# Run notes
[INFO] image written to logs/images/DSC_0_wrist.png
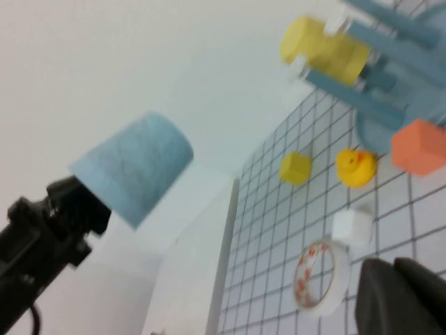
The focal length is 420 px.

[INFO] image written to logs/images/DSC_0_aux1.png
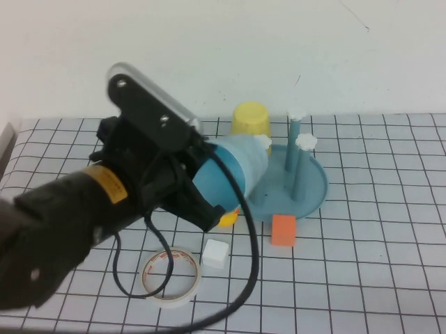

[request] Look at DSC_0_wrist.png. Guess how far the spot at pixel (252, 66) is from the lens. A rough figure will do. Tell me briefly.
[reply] 658 millimetres, roughly.
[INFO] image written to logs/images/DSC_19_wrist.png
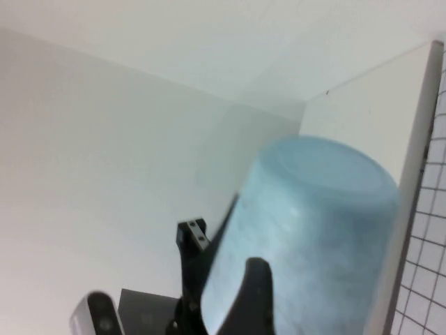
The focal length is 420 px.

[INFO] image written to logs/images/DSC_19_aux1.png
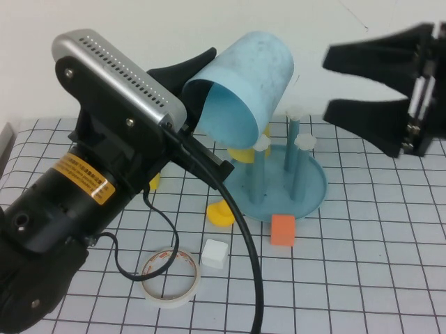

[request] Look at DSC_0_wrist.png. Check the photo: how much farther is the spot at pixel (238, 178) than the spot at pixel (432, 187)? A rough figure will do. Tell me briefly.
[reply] The spot at pixel (238, 178) is farther by 539 millimetres.
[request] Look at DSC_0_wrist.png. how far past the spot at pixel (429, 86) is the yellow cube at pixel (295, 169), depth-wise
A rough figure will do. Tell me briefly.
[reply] That's about 169 millimetres.
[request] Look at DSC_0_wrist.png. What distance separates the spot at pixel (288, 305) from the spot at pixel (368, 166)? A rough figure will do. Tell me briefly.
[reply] Around 197 millimetres.
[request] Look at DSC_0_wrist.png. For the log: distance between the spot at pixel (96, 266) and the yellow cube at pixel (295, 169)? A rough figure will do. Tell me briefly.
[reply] About 1035 millimetres.
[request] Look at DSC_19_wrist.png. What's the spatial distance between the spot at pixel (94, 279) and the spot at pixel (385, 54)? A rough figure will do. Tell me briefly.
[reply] The distance is about 948 millimetres.
